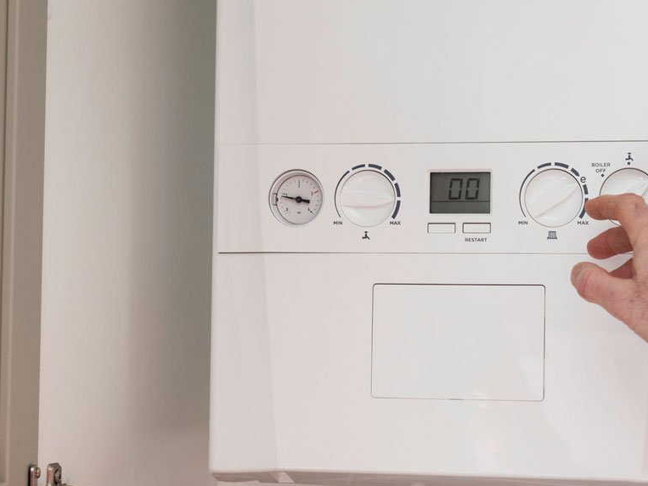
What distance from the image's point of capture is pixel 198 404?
1.38 meters

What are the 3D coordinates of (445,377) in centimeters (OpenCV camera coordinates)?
(12, 14, 104)

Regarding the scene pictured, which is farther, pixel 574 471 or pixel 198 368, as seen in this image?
pixel 198 368

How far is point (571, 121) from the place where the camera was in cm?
102

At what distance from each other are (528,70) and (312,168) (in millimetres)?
245

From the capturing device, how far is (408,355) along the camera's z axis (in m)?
1.05

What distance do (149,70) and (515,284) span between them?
0.51 metres

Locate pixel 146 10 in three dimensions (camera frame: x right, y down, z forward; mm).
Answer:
(-206, -271, 1234)

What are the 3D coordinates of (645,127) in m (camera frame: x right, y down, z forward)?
(0.32, -0.11, 1.00)

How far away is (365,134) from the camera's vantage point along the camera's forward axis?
42.4 inches

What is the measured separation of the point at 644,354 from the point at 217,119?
0.51 metres

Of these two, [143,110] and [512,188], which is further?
[143,110]

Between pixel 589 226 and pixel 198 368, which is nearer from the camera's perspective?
pixel 589 226

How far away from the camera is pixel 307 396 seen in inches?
42.3

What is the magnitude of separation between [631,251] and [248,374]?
41 centimetres

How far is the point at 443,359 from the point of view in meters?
1.04

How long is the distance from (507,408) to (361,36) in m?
0.41

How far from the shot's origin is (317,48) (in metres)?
1.09

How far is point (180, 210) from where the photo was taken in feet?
4.38

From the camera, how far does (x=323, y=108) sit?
1.09 meters

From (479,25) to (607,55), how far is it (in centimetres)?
13
